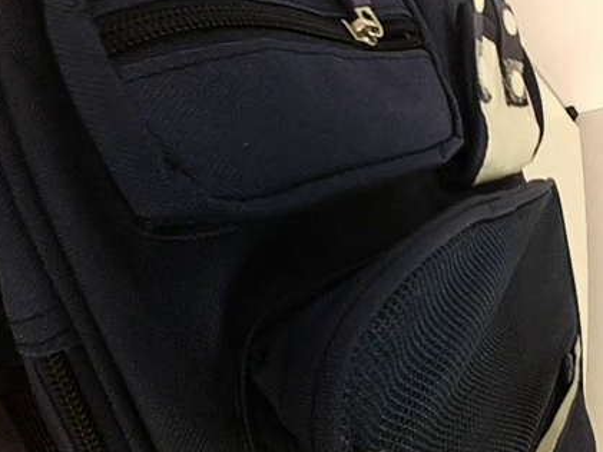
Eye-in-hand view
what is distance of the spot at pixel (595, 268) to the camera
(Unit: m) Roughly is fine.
0.68 m, roughly.
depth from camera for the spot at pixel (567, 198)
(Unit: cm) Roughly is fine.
It's 63 cm away.
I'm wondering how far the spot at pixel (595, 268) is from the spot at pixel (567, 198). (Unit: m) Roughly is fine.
Straight line: 0.14 m.
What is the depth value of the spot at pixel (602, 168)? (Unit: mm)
Around 708 mm.
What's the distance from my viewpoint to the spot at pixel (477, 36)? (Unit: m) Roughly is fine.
That's 0.20 m.
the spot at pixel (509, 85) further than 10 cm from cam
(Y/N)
Y.
